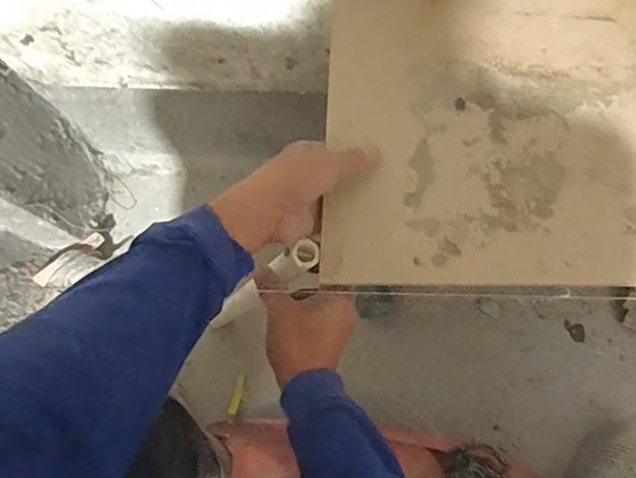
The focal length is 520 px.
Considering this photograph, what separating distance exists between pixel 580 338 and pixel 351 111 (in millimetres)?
525

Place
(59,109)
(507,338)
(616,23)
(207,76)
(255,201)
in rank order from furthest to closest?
1. (59,109)
2. (507,338)
3. (207,76)
4. (616,23)
5. (255,201)

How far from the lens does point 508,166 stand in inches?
17.02

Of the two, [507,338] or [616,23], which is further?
[507,338]

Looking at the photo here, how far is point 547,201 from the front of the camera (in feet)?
1.367

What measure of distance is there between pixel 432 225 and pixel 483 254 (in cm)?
4.9

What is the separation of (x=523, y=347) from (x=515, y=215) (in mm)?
403

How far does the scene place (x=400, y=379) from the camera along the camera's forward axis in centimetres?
76.3

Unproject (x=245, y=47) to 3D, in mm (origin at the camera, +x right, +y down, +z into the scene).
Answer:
(-71, -210, 616)

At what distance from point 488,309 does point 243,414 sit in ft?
1.303

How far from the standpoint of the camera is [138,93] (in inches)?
31.15

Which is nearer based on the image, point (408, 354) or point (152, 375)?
point (152, 375)

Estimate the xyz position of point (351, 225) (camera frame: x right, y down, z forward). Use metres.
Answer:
(0.033, -0.010, 0.444)

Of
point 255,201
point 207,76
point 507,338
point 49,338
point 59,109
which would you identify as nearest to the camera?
point 49,338

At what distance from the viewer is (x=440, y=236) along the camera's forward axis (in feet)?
1.403

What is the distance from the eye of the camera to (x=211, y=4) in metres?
0.560

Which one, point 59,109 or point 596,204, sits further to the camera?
point 59,109

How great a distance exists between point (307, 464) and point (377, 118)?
0.292 metres

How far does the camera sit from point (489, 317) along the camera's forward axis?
75.9 cm

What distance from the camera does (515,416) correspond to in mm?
715

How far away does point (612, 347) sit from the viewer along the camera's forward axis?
0.710m

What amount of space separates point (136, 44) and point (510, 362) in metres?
0.639

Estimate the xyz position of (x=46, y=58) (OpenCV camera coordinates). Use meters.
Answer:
(-0.297, -0.204, 0.682)
